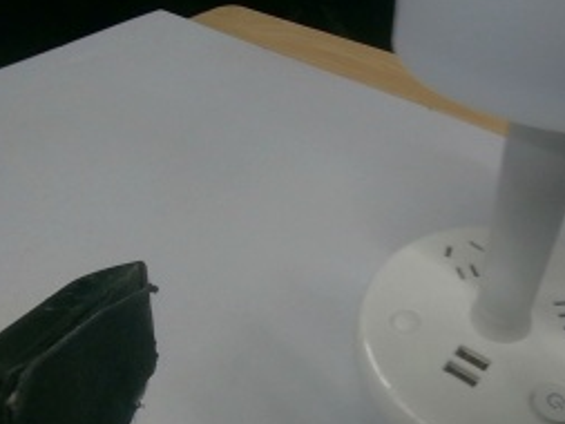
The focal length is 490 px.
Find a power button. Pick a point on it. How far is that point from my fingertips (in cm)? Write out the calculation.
Where the fingertips would meet: at (377, 282), depth ~ 11.2 cm
Power button: at (554, 405), depth ~ 17.0 cm
Forward = object depth - fingertip depth = 17.0 - 11.2 = 5.8 cm
Right of the fingertips ~ 6.7 cm
Down from the fingertips ~ 4.7 cm
Total distance = sqrt(forward**2 + right**2 + down**2) = sqrt(5.8**2 + 6.7**2 + 4.7**2) = 10.0 cm
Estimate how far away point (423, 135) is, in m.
0.353
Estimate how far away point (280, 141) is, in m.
0.360
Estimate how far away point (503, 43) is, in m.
0.098
